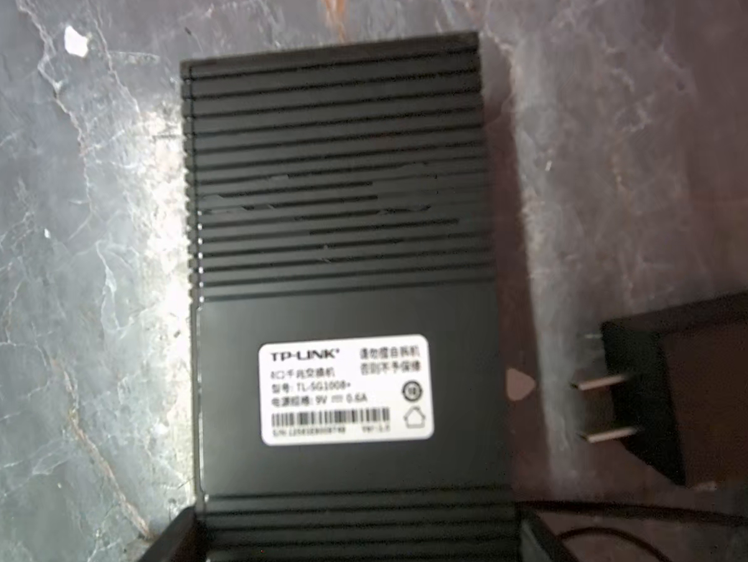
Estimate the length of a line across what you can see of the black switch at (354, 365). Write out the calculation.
Real size ≈ 6.6 cm
Opposite edges: (192, 377), (502, 355)
Size in pixels = √((502 - 192)² + (377 - 355)²) = 311 px
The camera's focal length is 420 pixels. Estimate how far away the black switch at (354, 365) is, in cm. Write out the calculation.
Distance from the camera = focal length · real size / size in pixels = 420 · 6.6 / 311 = 8.9 cm
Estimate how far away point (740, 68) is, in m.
0.11
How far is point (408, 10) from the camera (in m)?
0.12
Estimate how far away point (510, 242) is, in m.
0.12
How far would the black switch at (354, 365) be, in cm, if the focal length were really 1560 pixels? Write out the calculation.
Distance from the camera = focal length · real size / size in pixels = 1560 · 6.6 / 311 = 33.1 cm
